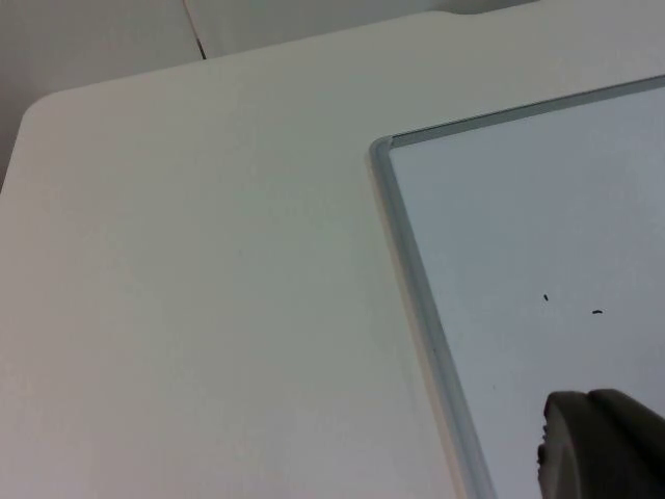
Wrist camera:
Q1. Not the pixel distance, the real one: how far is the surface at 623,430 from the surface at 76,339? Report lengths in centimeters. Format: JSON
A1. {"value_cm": 46.1}

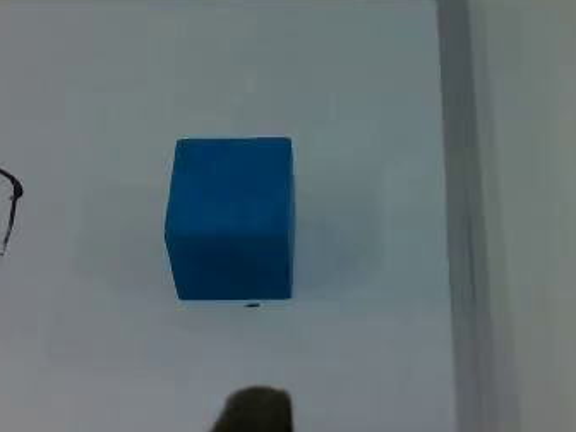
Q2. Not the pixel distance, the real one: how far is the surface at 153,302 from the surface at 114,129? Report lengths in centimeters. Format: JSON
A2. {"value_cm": 10.7}

